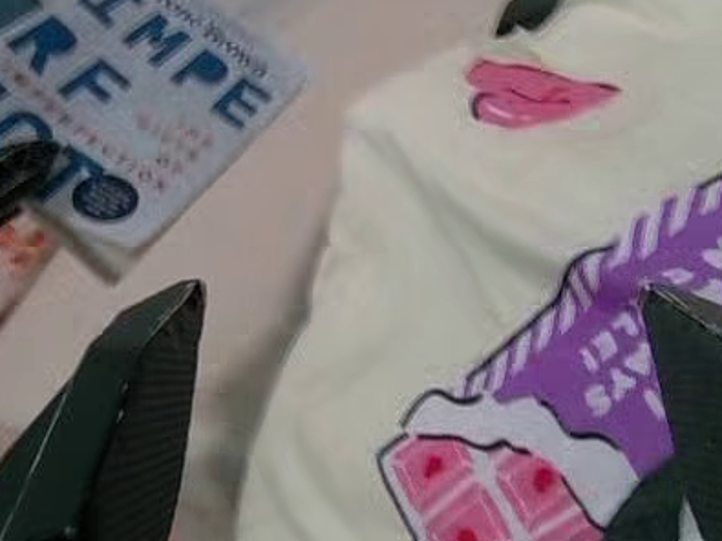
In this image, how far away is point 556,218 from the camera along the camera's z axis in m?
0.302

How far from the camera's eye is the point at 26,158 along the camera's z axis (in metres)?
0.364

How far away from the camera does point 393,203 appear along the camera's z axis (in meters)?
0.363

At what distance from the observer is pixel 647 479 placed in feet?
0.699

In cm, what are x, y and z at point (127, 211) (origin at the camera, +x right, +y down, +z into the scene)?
(-12.3, -3.2, 38.8)

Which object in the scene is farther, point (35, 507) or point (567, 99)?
point (567, 99)

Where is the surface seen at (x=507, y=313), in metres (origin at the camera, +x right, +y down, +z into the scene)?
(0.059, 0.017, 0.297)

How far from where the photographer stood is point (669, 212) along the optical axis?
26.5 cm

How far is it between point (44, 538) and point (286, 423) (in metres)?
0.254

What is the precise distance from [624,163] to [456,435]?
0.426 feet

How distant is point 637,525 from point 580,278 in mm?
97

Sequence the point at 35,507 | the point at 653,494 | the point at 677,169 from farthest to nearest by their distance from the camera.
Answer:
the point at 677,169 → the point at 653,494 → the point at 35,507

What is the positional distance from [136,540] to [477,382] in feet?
0.687

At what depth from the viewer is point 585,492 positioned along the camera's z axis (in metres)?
0.225

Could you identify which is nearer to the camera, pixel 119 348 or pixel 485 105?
pixel 119 348

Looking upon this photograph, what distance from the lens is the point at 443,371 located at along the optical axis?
11.50 inches

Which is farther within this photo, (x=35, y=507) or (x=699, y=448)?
(x=699, y=448)

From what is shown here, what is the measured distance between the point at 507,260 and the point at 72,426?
25.3 cm

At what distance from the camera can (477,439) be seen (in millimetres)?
260

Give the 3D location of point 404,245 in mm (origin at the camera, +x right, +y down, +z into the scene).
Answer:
(21, -12, 348)

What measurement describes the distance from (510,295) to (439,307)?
0.032m

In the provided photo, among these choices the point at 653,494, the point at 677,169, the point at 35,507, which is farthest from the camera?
the point at 677,169

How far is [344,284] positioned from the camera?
35.4cm
